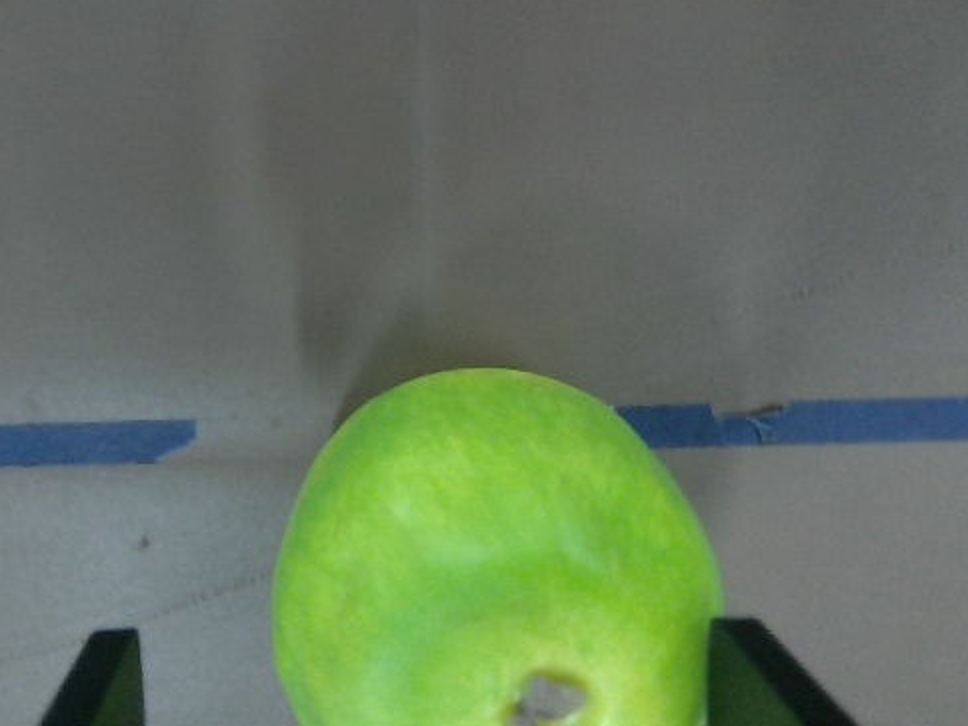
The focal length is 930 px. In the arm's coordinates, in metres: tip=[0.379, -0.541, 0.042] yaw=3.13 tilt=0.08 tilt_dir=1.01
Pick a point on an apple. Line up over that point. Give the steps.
Apple: pixel (499, 597)
Spot straight below the gripper: (418, 642)
Offset right in the picture ≈ 0.012 m
Offset up in the picture ≈ 0.017 m
Picture right, in the arm's axes = (cos(yaw), sin(yaw)) = (cos(3.13), sin(3.13)) = (-1.000, 0.012)
Picture up, in the arm's axes = (-sin(yaw), cos(yaw)) = (-0.012, -1.000)
Move = offset right × picture right + offset up × picture up = 0.012 × (-1.000, 0.012) + 0.017 × (-0.012, -1.000) = (-0.012, -0.017) m
New position = tip + move = (0.379, -0.541) + (-0.012, -0.017) = (0.367, -0.558) m
Length of the move = √((-0.012)² + (-0.017)²) = 0.021 m
Lined up before the move (within 0.02 m)? 0.021 ≥ 0.02, so no
